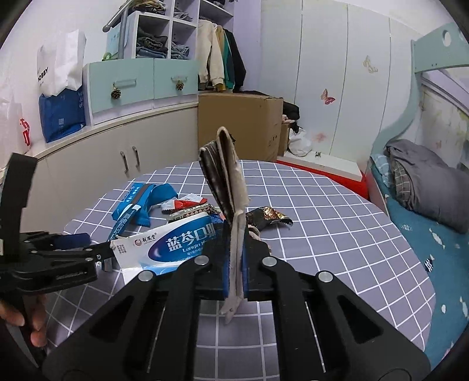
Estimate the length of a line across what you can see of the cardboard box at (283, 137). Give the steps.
Actual span ≈ 24.6 cm
Edges: (282, 156), (285, 123)
Span in the image = √((285 - 282)² + (156 - 123)²) = 33 px
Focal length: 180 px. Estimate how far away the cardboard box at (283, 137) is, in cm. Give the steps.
Depth = focal length · actual span / span in the image = 180 · 24.6 / 33 = 134.2 cm
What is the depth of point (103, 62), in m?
0.498
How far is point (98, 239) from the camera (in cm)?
19.0
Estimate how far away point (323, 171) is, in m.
1.216
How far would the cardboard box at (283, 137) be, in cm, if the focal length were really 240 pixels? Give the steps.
Depth = focal length · actual span / span in the image = 240 · 24.6 / 33 = 178.9 cm
